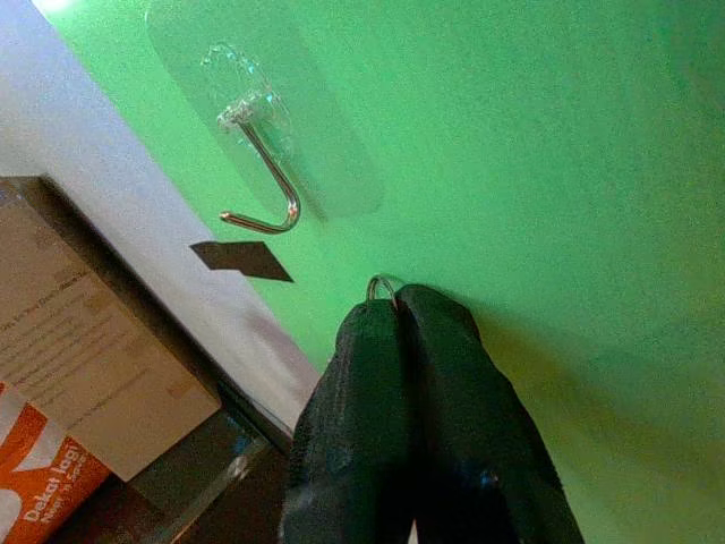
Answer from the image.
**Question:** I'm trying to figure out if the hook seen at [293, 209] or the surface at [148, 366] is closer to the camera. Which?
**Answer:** hook seen at [293, 209]

